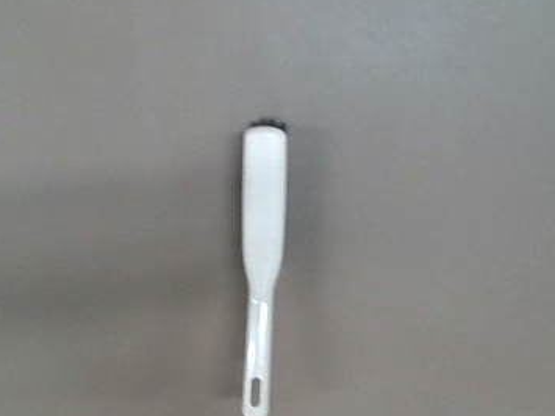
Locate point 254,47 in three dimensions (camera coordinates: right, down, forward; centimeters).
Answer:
(-2.3, -15.3, 58.6)

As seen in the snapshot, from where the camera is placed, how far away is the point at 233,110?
598mm

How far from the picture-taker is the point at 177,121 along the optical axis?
601 millimetres

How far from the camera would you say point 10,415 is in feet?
2.18

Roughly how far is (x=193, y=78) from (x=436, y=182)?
0.26 m

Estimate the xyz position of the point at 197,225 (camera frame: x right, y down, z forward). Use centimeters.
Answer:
(-8.2, 1.9, 62.3)

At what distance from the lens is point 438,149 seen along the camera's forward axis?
0.60 metres

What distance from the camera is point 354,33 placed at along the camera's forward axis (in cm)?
58.2

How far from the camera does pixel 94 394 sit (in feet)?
2.16

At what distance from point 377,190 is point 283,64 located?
154 mm

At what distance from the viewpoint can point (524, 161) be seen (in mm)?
603

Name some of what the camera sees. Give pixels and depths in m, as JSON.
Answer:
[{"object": "brush", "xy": [263, 255], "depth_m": 0.590}]

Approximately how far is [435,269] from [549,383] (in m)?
0.18

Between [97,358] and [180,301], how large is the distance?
0.12 m

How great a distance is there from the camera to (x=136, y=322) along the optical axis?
25.35 inches
